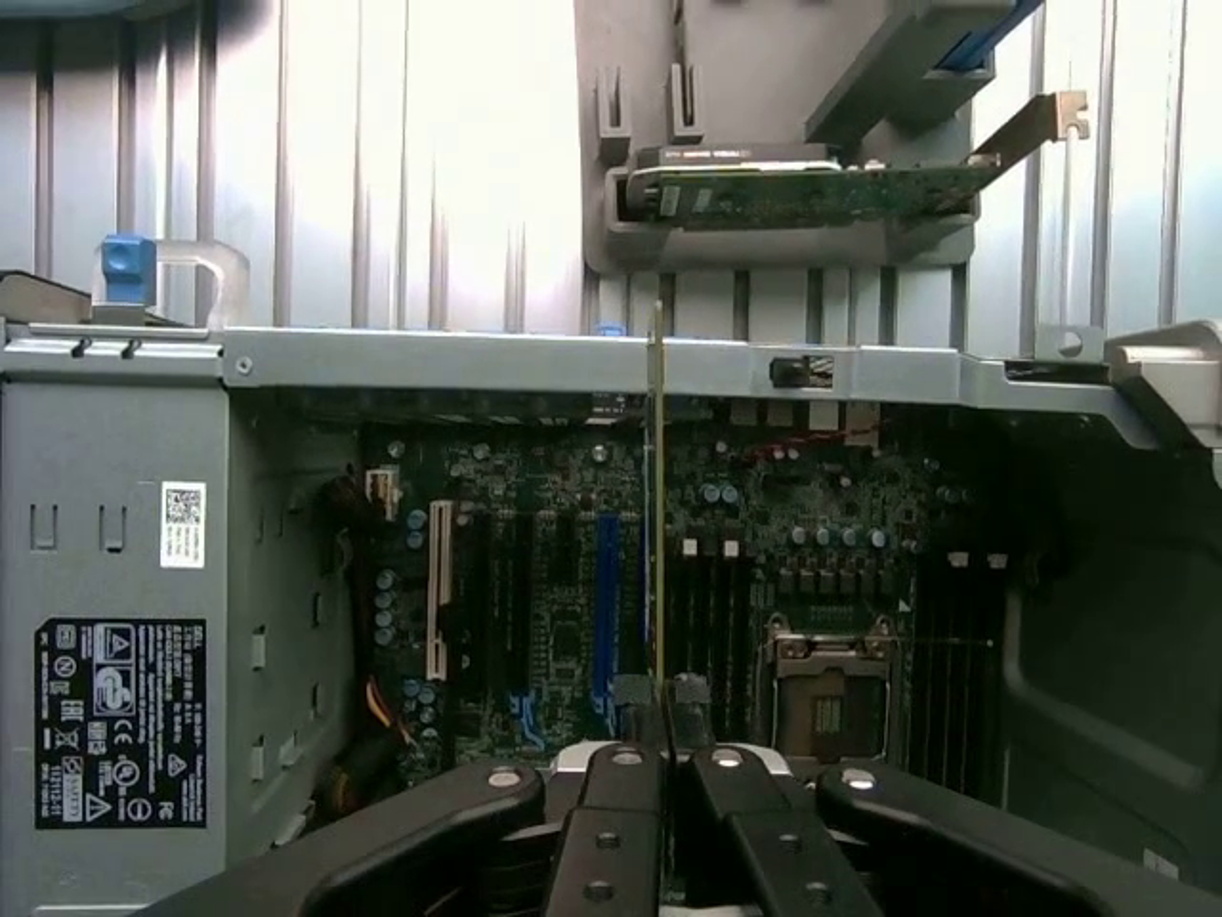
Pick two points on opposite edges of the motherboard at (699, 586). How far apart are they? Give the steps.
Actual size ≈ 27.5 cm
Endpoints: (372, 603), (915, 575)
Size in the image = √((915 - 372)² + (603 - 575)²) = 544 px
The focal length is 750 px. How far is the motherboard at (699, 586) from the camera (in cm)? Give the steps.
Distance from the camera = focal length × actual size / size in the image = 750 × 27.5 / 544 = 37.9 cm
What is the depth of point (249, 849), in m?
0.247
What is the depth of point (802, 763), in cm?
38.0
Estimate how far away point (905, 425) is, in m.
0.388
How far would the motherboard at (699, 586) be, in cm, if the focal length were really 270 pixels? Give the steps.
Distance from the camera = focal length × actual size / size in the image = 270 × 27.5 / 544 = 13.6 cm
